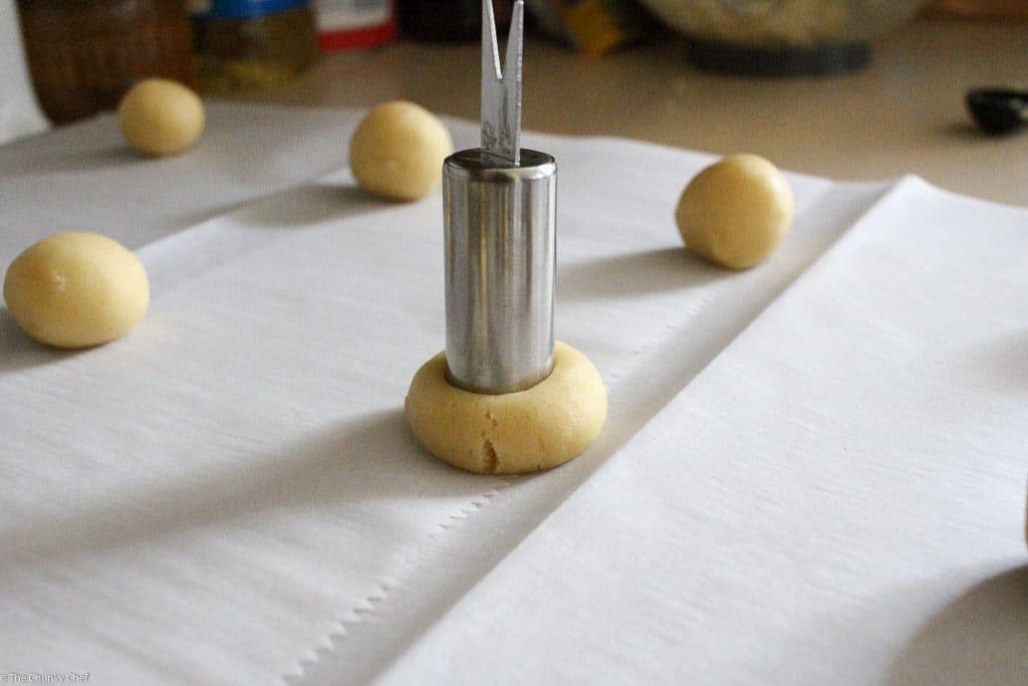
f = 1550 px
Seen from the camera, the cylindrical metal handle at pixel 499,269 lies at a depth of 11 in.
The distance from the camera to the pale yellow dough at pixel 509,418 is 12 in.
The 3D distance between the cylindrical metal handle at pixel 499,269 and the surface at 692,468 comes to 2 in.
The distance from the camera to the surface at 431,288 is 15 in.
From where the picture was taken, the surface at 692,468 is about 12 in away.
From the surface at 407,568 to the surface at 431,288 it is 5 in.
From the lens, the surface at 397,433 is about 13 in away.
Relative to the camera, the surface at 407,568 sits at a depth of 11 in.
